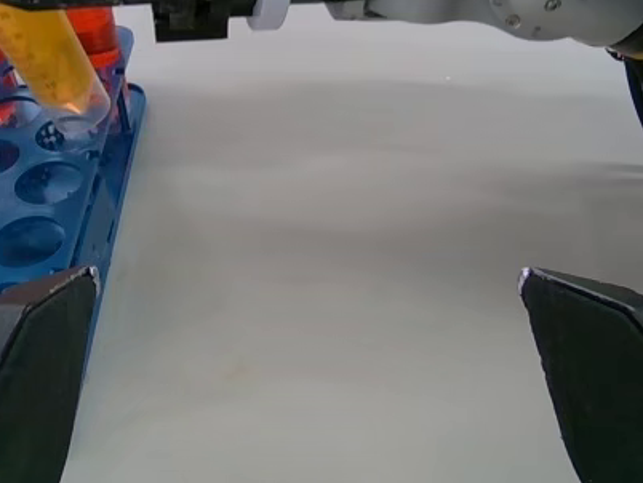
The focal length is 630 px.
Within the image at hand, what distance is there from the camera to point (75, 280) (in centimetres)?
9.1

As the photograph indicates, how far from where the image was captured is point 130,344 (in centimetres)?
25.1

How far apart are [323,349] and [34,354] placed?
18.4 centimetres

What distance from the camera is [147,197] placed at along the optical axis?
31.4 centimetres

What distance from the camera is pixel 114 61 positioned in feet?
1.05

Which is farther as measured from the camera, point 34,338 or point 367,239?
point 367,239

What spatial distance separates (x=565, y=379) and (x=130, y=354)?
19.2 centimetres

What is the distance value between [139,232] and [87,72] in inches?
3.11

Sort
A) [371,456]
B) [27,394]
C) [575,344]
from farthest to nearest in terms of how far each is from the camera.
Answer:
1. [371,456]
2. [575,344]
3. [27,394]

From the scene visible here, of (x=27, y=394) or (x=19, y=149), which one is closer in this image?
(x=27, y=394)

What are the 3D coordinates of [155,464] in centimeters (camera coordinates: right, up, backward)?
(-5.8, -7.8, -21.5)

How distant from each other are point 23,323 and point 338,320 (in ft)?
0.64

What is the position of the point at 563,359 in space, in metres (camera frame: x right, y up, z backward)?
(0.035, -0.017, -0.094)

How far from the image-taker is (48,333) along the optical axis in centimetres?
7.8

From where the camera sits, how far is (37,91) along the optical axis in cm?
25.0

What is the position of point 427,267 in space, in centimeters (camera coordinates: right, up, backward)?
(4.6, -1.2, -28.2)

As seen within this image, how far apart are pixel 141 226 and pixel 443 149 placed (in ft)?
0.53

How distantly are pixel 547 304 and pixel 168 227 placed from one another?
22.9 centimetres

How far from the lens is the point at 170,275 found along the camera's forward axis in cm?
27.7

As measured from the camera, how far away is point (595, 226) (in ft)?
0.99

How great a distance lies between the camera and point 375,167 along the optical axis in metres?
0.33

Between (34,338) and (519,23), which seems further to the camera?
(519,23)

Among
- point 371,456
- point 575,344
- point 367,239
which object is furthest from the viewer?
point 367,239
